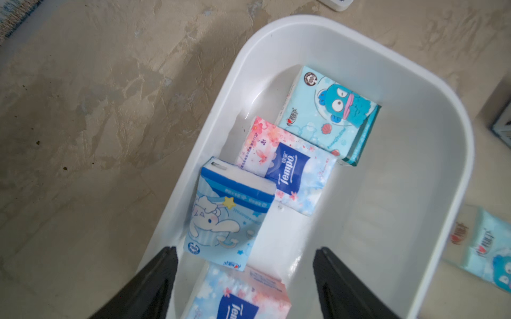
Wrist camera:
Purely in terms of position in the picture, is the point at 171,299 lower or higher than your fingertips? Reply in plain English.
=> In the picture, the point at 171,299 appears lower than the fingertips.
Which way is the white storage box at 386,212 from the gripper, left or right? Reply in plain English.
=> To reach the white storage box at 386,212, the hand has to go right.
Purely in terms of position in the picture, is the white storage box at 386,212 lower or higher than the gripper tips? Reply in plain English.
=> In the picture, the white storage box at 386,212 appears higher than the gripper tips.
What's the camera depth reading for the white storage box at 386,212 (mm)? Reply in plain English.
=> The photo places the white storage box at 386,212 at a depth of 147 mm.
